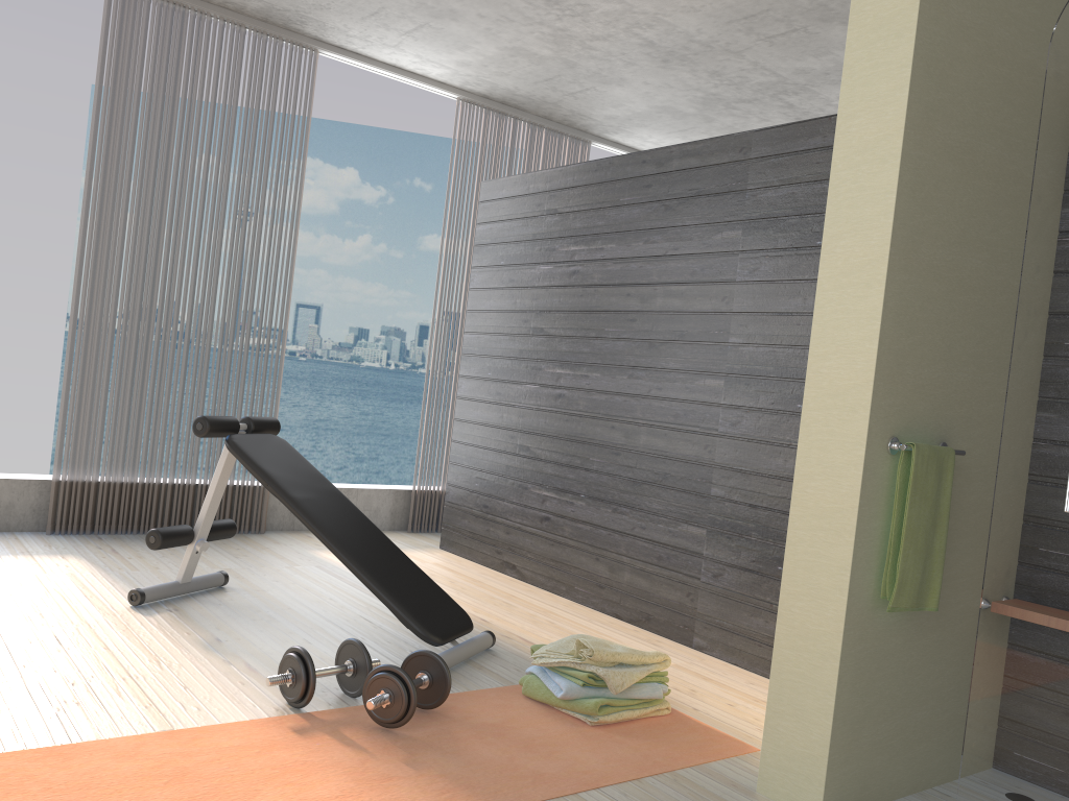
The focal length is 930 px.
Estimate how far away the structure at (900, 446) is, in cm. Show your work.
Edge pixels: (888, 449), (965, 451)
Real size: about 20.1 cm
Apparent size = sqrt((965 - 888)^2 + (451 - 449)^2) = 77 px
Depth = focal length * real size / apparent size = 930 * 20.1 / 77 = 242.8 cm
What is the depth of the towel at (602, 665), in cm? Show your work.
Edge pixels: (531, 646), (655, 673)
Real size: about 41.4 cm
Apparent size = sqrt((655 - 531)^2 + (673 - 646)^2) = 127 px
Depth = focal length * real size / apparent size = 930 * 41.4 / 127 = 303.2 cm
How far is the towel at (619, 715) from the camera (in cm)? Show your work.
Edge pixels: (560, 711), (670, 705)
Real size: about 35.6 cm
Apparent size = sqrt((670 - 560)^2 + (711 - 705)^2) = 110 px
Depth = focal length * real size / apparent size = 930 * 35.6 / 110 = 301.0 cm
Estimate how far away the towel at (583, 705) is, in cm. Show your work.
Edge pixels: (519, 679), (661, 705)
Real size: about 46.7 cm
Apparent size = sqrt((661 - 519)^2 + (705 - 679)^2) = 144 px
Depth = focal length * real size / apparent size = 930 * 46.7 / 144 = 301.6 cm
